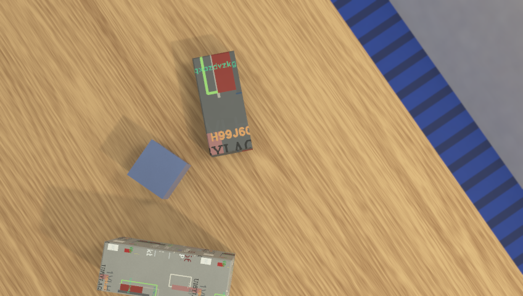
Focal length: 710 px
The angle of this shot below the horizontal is 86°.
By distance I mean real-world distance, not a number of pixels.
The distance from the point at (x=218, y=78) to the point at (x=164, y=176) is 76 mm.
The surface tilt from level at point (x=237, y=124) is 0°.
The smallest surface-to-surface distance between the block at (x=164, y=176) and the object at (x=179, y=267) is 30 mm.
